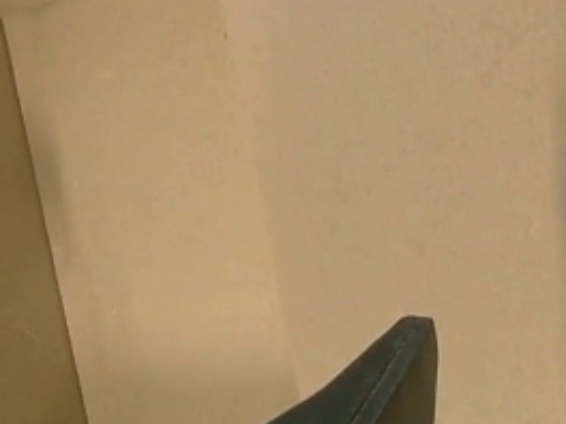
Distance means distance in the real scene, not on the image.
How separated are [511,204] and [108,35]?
27.3 cm

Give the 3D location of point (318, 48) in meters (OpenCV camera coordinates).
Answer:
(0.012, -0.050, 0.289)

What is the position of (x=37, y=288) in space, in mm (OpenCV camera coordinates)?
(-117, 38, 509)

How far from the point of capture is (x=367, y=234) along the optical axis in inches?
11.43

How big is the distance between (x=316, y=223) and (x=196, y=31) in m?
0.153

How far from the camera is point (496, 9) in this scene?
22.8 centimetres

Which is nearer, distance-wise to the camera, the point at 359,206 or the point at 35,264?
the point at 359,206

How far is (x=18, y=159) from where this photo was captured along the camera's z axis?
1.652ft

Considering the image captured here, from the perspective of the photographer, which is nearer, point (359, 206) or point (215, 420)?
point (359, 206)

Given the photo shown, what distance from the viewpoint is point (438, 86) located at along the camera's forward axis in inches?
9.91

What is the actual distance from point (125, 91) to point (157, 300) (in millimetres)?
101

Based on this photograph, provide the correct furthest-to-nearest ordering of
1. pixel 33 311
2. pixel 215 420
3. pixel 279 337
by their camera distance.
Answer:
pixel 33 311
pixel 215 420
pixel 279 337

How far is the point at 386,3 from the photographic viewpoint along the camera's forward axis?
26.1cm

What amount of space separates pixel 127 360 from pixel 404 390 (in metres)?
0.398

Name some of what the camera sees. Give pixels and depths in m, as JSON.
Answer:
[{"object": "tray", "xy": [129, 213], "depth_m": 0.478}, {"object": "lid panel", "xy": [558, 20], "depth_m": 0.213}]

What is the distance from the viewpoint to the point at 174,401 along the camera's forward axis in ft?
1.585

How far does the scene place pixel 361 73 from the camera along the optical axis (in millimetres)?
276

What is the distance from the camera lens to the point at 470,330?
26.2cm
